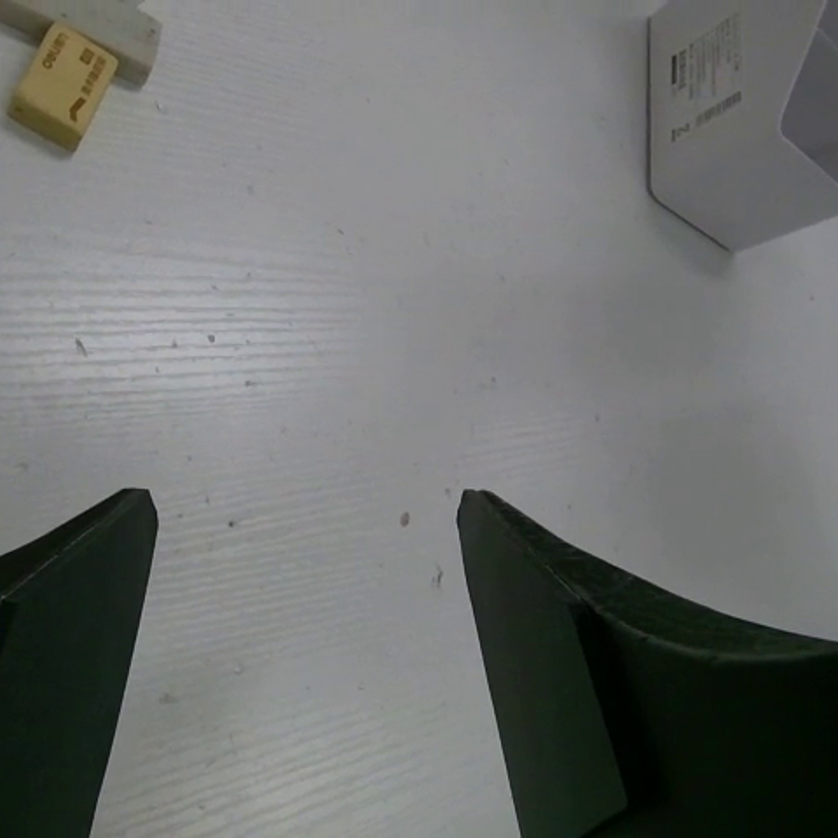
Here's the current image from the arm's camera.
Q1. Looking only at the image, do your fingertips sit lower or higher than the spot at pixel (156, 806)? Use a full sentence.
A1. In the image, the fingertips appear higher than the spot at pixel (156, 806).

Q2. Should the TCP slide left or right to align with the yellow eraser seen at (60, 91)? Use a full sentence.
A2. For alignment with the yellow eraser seen at (60, 91), the direction of travel is left.

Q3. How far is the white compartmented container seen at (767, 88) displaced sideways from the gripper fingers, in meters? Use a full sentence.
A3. Relative to the jaws, the side-to-side position of the white compartmented container seen at (767, 88) is 0.225 m right.

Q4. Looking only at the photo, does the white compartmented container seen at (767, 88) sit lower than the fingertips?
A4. No.

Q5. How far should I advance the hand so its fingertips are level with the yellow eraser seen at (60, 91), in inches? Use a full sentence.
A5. Counting only the direction the gripper points, the yellow eraser seen at (60, 91) is ahead of the jaw tips by 5.1 in.

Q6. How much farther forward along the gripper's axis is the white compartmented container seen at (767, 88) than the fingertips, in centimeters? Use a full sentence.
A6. Along the gripper's pointing direction, the white compartmented container seen at (767, 88) lies ahead of the fingertips by 26.4 cm.

